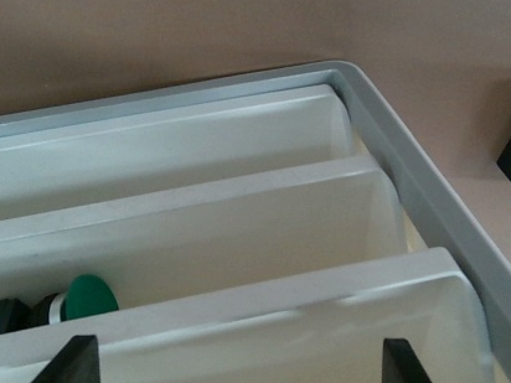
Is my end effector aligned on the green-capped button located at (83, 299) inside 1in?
nope

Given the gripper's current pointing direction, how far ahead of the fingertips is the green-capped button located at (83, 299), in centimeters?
5.0

